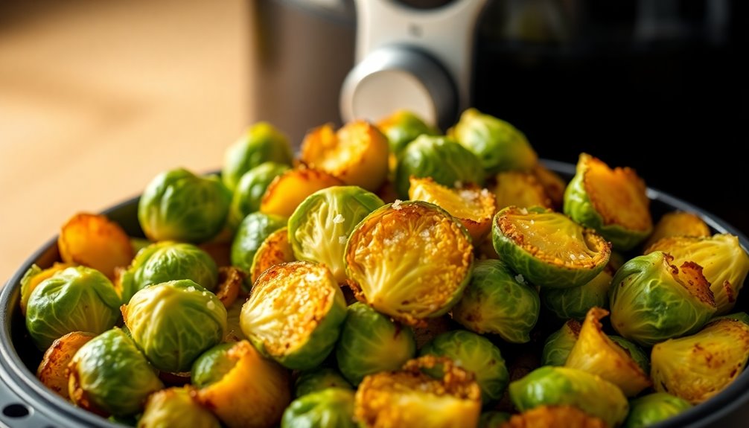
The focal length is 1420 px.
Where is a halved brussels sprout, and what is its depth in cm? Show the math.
Location: (409, 260)
Endpoints: (345, 257), (473, 263)
Size in the image = sqrt((473 - 345)^2 + (263 - 257)^2) = 128 px
Actual size: about 3.3 cm
Distance from the camera = focal length * actual size / size in the image = 1420 * 3.3 / 128 = 36.6 cm
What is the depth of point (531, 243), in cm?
38.7
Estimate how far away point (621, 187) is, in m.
0.45
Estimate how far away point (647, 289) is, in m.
0.39
